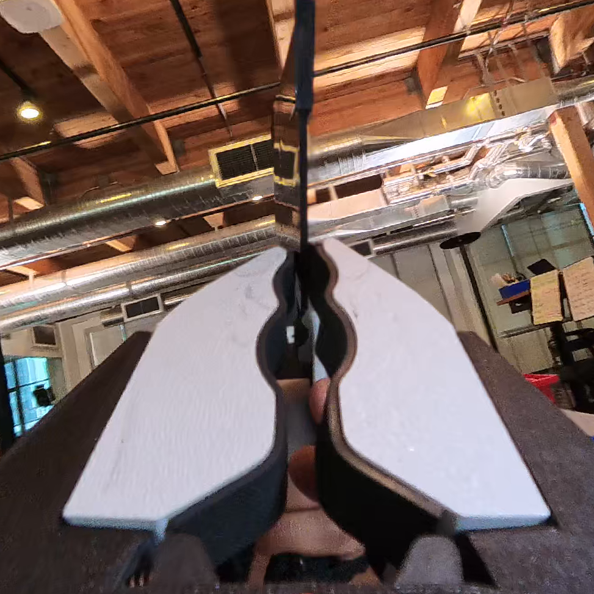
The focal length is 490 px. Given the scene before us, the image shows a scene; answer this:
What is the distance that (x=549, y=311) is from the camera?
3029mm

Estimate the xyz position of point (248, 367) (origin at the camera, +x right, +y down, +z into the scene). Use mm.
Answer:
(-9, 12, 87)

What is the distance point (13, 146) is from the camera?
4031mm

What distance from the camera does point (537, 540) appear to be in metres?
0.061

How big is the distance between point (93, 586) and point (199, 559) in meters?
0.012

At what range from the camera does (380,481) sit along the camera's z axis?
0.222 ft

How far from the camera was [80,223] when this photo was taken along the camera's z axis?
406.5 cm

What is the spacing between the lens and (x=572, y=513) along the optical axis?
0.064m

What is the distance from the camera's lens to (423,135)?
399.9cm

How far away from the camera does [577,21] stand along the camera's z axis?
388.4 centimetres

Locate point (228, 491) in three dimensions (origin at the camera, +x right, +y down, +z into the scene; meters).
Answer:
(-0.009, 0.026, 0.068)

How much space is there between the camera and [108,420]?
7.8cm

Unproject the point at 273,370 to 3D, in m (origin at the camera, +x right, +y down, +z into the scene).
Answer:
(-0.005, 0.016, 0.106)
